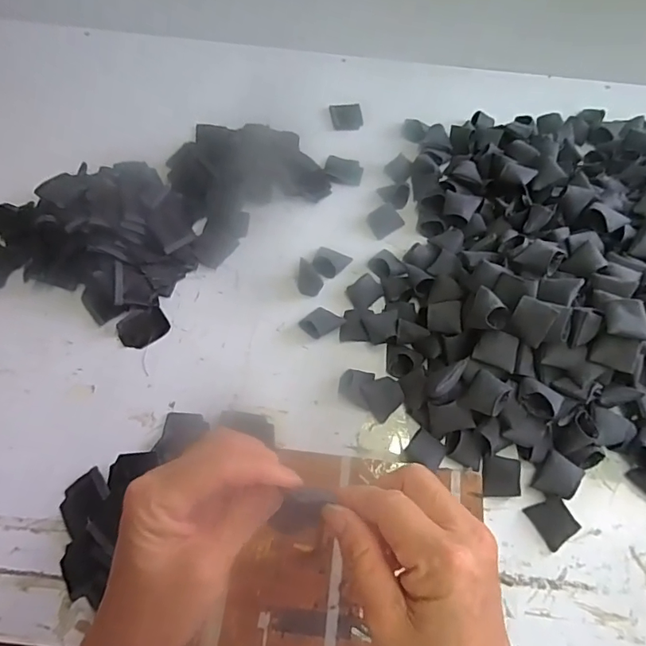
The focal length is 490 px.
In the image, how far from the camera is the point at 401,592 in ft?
0.699

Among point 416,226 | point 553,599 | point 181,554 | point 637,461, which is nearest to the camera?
point 181,554

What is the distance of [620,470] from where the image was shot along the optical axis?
50.2cm

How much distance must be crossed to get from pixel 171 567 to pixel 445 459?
1.101ft

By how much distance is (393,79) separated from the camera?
2.683ft

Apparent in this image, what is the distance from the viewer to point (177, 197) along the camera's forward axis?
2.028 ft

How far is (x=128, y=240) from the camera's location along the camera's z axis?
21.51 inches

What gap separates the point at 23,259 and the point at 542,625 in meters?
0.674

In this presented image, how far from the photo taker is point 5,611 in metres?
0.422

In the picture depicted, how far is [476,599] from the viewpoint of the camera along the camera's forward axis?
7.98 inches

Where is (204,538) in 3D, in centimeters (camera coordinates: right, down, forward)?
(-5.3, 9.7, 22.0)

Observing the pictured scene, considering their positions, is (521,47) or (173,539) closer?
(173,539)

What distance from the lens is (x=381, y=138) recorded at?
2.396 feet

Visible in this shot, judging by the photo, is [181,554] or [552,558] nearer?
[181,554]

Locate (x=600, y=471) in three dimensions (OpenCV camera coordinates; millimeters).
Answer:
(284, 152, 500)

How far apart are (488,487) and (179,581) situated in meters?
0.360

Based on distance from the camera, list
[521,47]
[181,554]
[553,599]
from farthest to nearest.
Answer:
[521,47] > [553,599] > [181,554]

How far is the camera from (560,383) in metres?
0.492

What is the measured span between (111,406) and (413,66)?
2.424 ft

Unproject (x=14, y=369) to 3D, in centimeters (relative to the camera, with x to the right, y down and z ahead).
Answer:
(-33.5, 5.1, 52.9)

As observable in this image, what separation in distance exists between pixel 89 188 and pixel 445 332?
427 mm

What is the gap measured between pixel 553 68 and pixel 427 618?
0.916 m
